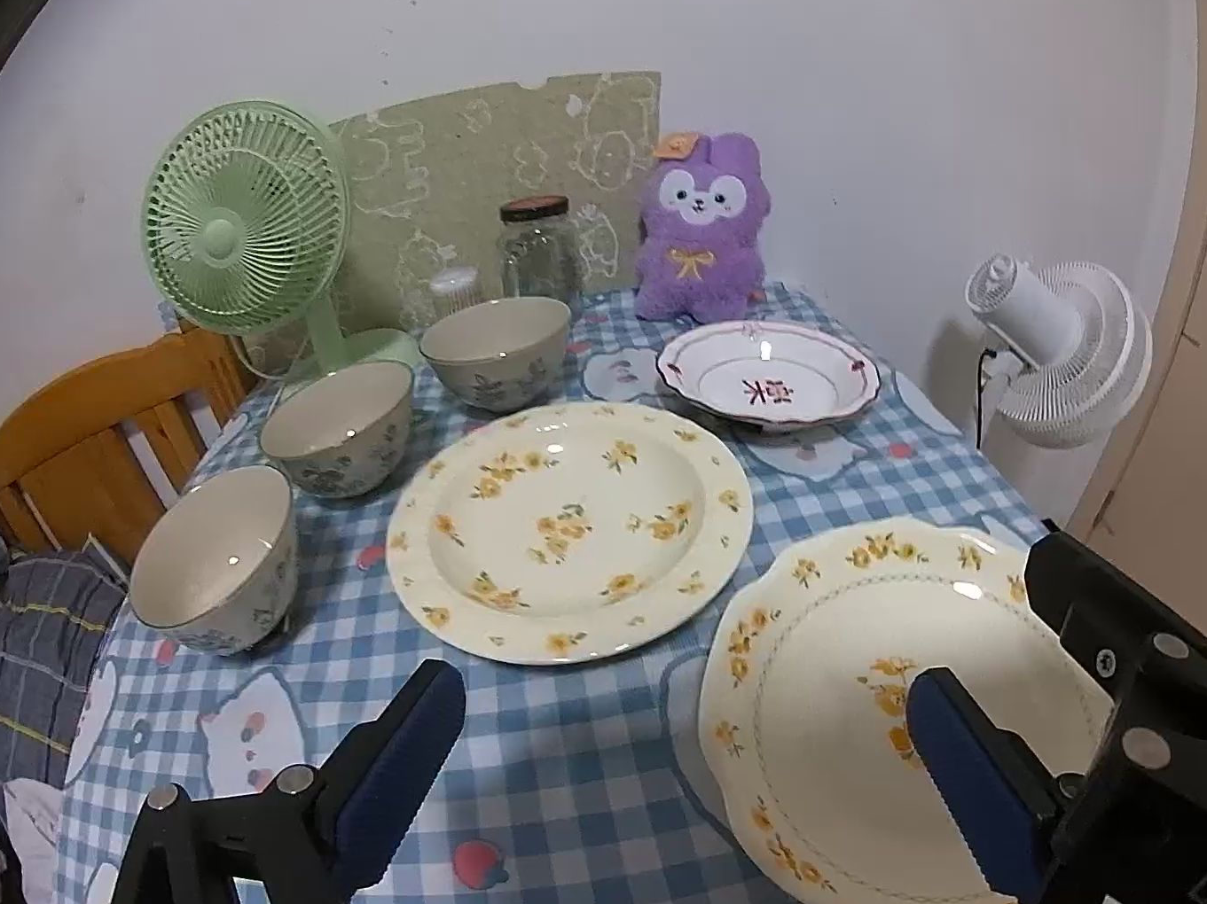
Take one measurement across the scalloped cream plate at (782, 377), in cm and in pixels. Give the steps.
Actual size ≈ 17.2 cm
Edge pixels: (659, 359), (878, 390)
Size in pixels = √((878 - 659)² + (390 - 359)²) = 221 px
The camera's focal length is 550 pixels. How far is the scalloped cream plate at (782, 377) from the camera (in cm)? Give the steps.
Distance from the camera = focal length · actual size / size in pixels = 550 · 17.2 / 221 = 42.8 cm
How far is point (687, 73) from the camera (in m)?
0.460
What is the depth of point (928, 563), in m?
0.268
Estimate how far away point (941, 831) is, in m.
0.178
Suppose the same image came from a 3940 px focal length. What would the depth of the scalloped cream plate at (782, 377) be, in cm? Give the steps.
Distance from the camera = focal length · actual size / size in pixels = 3940 · 17.2 / 221 = 306.6 cm
